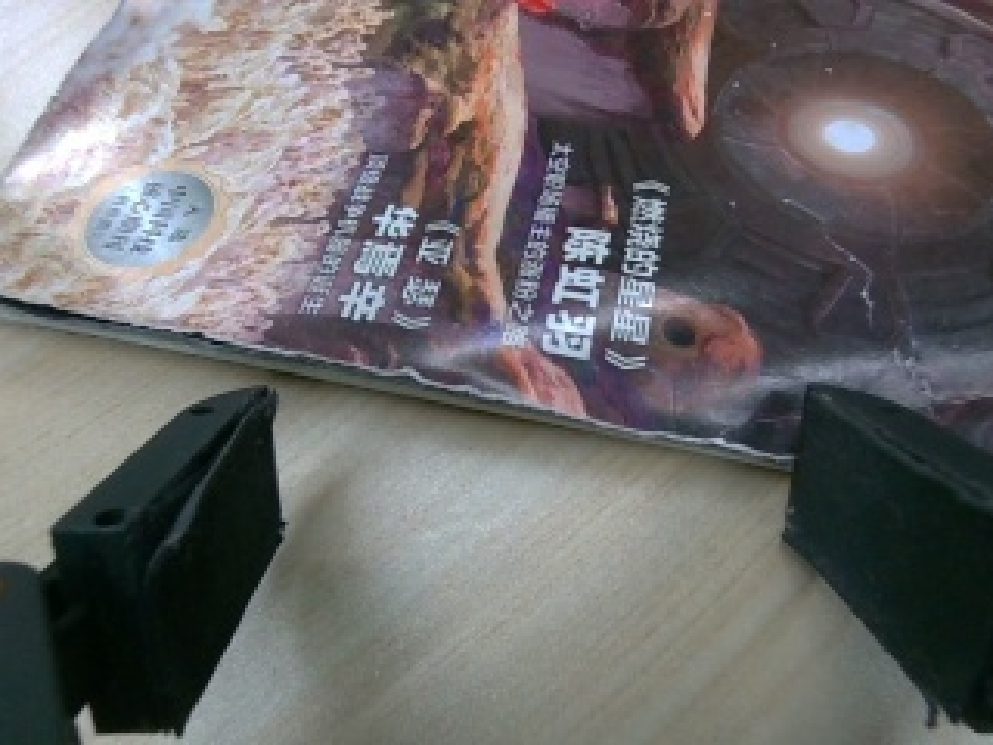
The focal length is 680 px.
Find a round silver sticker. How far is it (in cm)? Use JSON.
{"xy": [150, 221], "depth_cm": 12.2}
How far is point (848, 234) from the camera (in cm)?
10.3
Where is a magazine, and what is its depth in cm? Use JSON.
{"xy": [606, 215], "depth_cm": 12.0}
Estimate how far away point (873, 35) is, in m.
0.134
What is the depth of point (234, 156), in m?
0.126
